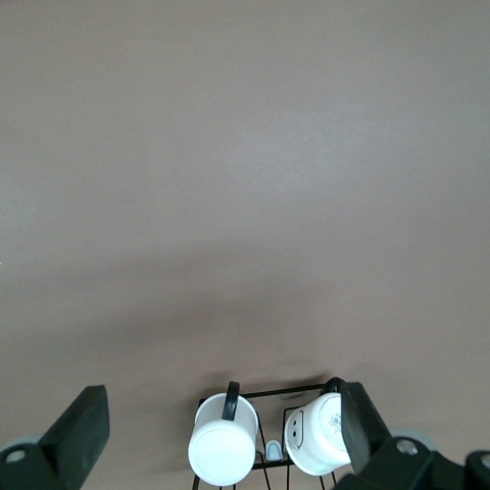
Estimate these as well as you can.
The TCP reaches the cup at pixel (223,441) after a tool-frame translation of two centimetres left, twenty-two centimetres down and thirty-one centimetres forward.
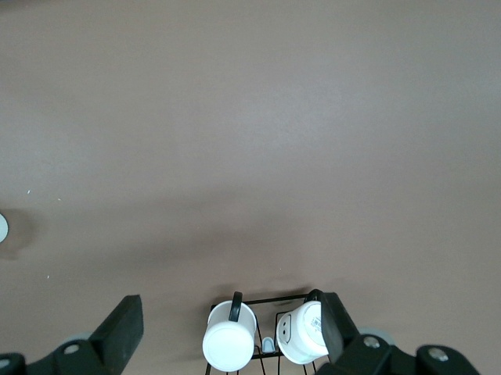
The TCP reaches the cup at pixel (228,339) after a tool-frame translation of two centimetres left, twenty-three centimetres down and thirty-one centimetres forward.
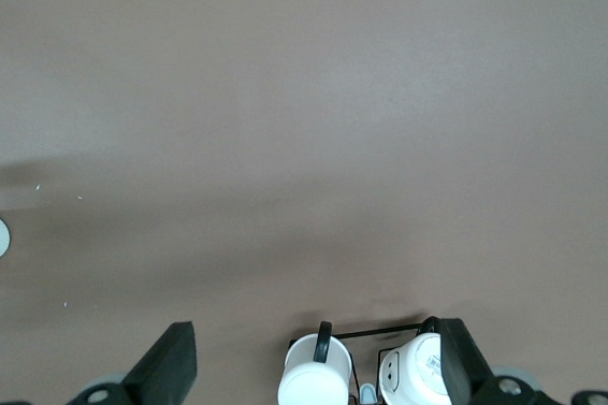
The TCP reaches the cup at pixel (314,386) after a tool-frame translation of two centimetres left, twenty-three centimetres down and thirty-one centimetres forward.
